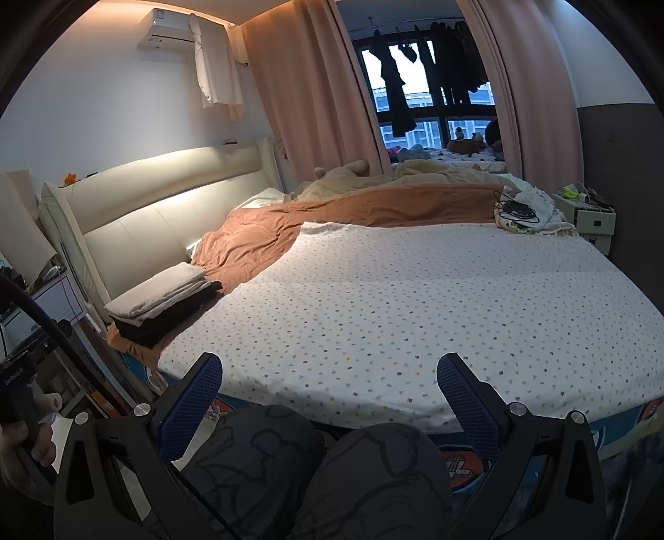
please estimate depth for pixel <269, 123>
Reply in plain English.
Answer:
Depth: 1668 millimetres.
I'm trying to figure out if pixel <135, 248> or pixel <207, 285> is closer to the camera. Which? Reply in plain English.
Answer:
That would be pixel <207, 285>.
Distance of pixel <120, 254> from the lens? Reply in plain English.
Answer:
761 millimetres or so.
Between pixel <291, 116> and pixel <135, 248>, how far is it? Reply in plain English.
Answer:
About 1376 millimetres.
